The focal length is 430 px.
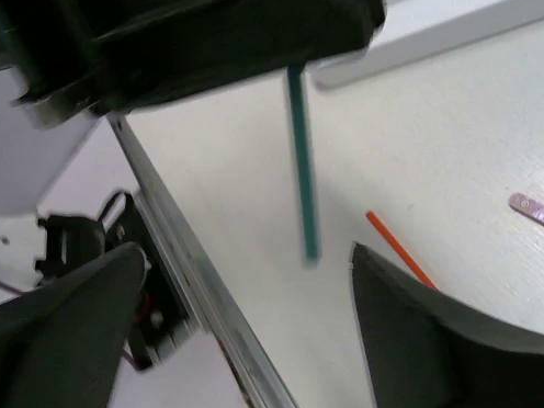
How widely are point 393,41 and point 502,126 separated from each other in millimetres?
124

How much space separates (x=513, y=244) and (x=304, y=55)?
284 millimetres

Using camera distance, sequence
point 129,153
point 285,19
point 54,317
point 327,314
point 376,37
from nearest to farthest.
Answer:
1. point 54,317
2. point 285,19
3. point 327,314
4. point 376,37
5. point 129,153

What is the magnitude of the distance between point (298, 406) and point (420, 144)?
0.878 feet

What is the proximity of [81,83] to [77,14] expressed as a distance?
20 mm

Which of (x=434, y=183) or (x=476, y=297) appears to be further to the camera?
(x=434, y=183)

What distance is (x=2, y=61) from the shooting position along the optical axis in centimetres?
17.2

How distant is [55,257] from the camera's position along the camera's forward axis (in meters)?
0.436

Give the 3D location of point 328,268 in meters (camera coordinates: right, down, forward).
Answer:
(0.055, 0.062, 0.418)

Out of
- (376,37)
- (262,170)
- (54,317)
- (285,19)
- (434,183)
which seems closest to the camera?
(54,317)

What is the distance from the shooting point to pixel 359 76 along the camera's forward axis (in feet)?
1.472

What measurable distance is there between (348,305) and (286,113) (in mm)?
229

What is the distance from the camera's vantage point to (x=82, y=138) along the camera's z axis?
0.732 meters

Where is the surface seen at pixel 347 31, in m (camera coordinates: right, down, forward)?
(0.021, -0.047, 0.118)

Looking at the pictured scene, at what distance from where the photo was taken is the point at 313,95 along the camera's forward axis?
1.583 feet

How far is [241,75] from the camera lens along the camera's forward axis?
0.132 meters

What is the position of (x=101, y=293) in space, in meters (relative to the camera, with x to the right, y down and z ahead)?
(-0.044, 0.023, 0.109)

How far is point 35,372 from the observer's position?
0.257 feet

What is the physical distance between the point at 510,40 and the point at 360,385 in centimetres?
32.8

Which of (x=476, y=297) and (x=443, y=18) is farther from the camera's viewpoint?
(x=443, y=18)

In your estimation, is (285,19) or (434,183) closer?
(285,19)

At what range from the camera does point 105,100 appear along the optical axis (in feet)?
0.461

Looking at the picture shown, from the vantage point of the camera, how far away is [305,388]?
0.398 metres
